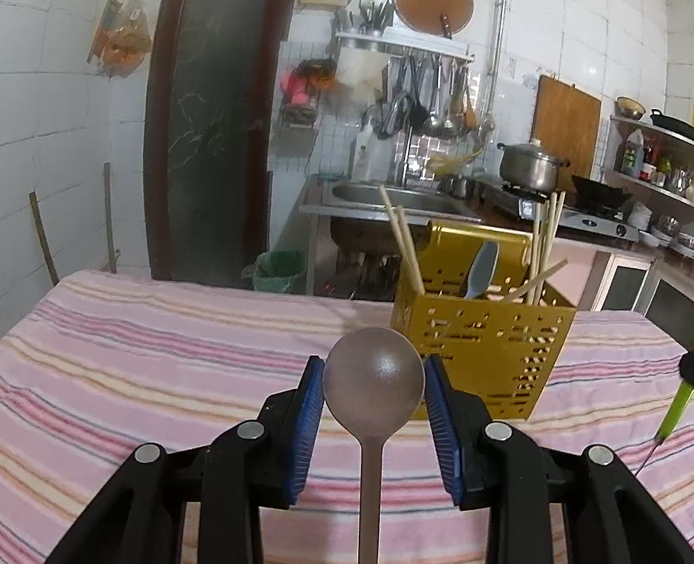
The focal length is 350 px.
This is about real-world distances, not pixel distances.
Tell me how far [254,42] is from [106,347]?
1452mm

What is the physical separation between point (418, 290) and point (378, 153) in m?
1.294

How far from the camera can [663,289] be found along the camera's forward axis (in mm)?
1068

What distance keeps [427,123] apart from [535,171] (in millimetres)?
470

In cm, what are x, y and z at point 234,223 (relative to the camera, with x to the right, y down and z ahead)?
(-54.3, -27.9, 160.0)

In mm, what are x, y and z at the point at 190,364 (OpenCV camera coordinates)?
(-161, 84, 326)

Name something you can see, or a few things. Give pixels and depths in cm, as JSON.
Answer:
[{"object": "spoon", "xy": [373, 381], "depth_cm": 11.3}, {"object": "dark door", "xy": [215, 112], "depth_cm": 137.0}, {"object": "yellow perforated caddy", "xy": [486, 344], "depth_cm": 26.7}, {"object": "pink striped tablecloth", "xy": [119, 373], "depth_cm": 29.1}]

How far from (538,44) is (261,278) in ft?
5.612

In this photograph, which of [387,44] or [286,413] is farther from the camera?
[387,44]

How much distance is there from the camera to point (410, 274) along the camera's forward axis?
0.896 ft

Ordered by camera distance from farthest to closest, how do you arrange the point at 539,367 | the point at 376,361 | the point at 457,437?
1. the point at 539,367
2. the point at 376,361
3. the point at 457,437

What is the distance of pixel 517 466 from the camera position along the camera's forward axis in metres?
0.059

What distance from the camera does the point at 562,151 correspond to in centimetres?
145.0

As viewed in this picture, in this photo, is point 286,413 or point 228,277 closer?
point 286,413

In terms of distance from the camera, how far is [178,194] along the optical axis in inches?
59.95

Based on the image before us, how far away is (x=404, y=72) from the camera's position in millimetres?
1268

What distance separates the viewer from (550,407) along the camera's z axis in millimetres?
315

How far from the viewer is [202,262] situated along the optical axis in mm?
1687
